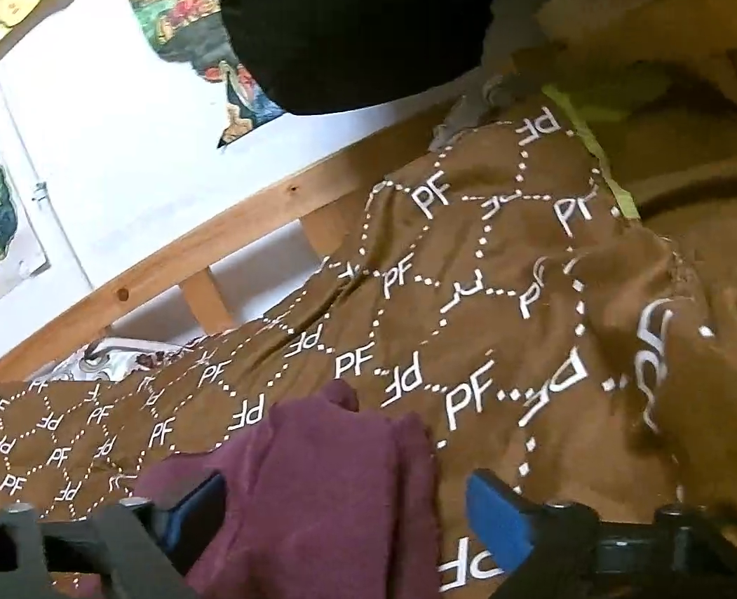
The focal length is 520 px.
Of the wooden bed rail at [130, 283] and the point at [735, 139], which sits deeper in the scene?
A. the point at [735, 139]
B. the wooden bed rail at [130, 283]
B

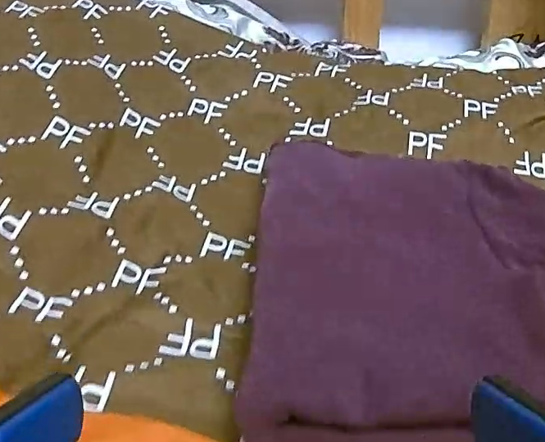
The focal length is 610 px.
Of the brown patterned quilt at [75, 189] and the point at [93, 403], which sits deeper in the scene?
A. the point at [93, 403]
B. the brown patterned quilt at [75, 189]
B

